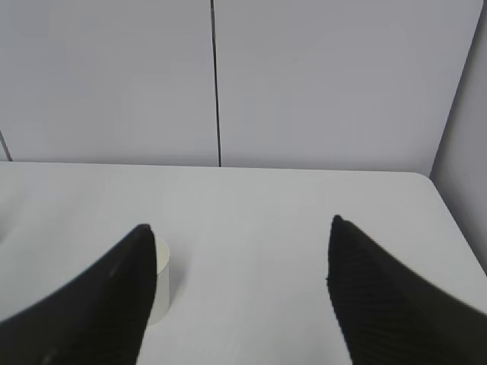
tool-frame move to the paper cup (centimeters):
left: 8.8, down: 24.0, forward: 22.9
